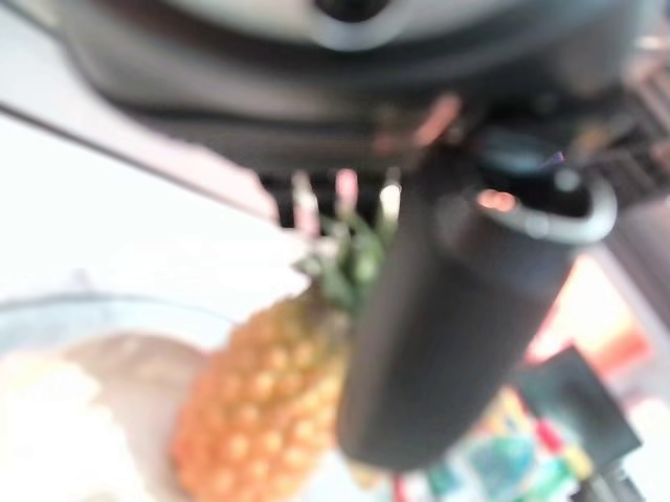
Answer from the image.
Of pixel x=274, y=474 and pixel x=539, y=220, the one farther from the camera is pixel x=274, y=474.
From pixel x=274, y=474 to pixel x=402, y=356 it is 106 millimetres.
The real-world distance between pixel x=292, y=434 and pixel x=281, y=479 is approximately 22 millimetres.
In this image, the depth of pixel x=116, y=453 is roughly 121 millimetres.
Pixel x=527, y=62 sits 43 millimetres from the camera.
